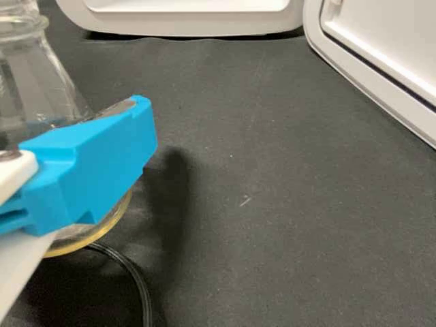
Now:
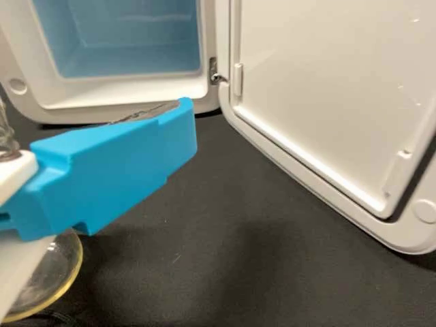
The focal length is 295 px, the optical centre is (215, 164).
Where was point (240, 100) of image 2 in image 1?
[336, 12]
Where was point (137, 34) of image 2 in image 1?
out of view
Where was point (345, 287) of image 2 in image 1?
out of view
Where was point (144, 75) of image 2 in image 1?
out of view
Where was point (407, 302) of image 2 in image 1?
out of view
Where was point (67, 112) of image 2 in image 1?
[118, 17]
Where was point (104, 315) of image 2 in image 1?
[160, 253]
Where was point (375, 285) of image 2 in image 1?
out of view
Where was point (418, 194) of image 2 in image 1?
out of view
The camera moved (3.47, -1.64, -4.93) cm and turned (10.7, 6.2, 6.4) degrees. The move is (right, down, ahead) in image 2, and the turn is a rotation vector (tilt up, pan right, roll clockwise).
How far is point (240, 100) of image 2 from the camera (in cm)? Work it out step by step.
Match in image 1: (336, 12)
Lens distortion: small
Without the rotation = (336, 12) rotated by (-10.7, -6.2, -6.4) degrees = (280, 71)
Shift in x = 280 - 240 = 40 px
Pixels from centre = 280 - 215 = 65 px
Depth = (focal length × move right - pixels from centre × move ahead) / shift = (295 × 3.47 - 65 × (-4.93)) / 40 = (1023.65 - (-320.45)) / 40 = 1344.1 / 40 = 33.6 cm
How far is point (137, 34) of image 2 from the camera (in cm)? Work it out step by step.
Match in image 1: out of view, so can't triangulate
Depth by eye ≈ 53.5 cm
